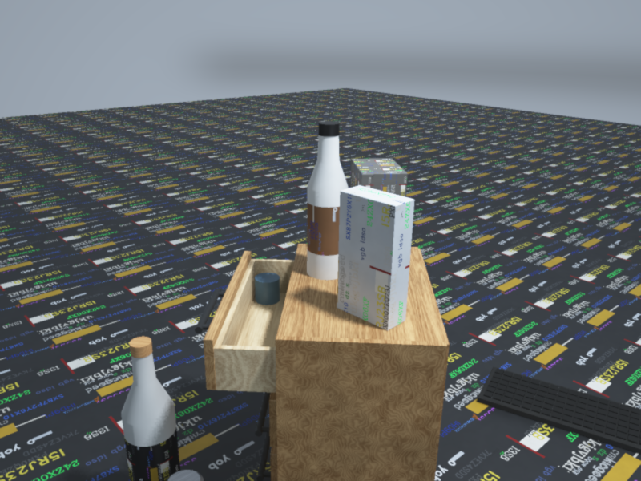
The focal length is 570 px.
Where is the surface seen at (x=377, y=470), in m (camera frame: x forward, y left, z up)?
(0.765, -0.077, -0.308)

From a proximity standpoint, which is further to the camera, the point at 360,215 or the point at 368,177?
the point at 368,177

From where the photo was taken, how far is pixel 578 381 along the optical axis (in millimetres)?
1248

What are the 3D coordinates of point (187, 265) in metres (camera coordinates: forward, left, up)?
(1.811, 0.423, -0.080)

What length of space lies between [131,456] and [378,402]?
0.39 m

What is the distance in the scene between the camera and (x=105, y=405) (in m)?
1.15

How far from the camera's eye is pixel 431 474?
76.3 cm

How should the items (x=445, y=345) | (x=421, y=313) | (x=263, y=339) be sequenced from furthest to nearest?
(x=263, y=339) > (x=421, y=313) > (x=445, y=345)

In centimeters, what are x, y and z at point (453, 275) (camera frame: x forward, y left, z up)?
(176.8, -41.0, -10.8)

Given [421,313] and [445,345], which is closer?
[445,345]

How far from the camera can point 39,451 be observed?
102.5 cm

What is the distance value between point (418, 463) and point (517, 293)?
1008mm

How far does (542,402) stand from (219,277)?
3.195ft

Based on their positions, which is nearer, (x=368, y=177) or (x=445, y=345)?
(x=445, y=345)

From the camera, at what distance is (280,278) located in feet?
3.29

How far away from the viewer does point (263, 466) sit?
0.93 meters

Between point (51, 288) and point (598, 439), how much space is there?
1439 mm

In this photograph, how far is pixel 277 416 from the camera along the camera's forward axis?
741 millimetres

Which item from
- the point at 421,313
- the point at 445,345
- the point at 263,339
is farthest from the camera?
the point at 263,339

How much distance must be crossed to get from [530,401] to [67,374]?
0.98 metres

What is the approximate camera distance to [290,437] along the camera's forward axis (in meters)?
0.75

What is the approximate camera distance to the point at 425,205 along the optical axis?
2442 millimetres

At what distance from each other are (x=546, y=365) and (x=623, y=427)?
24.1cm
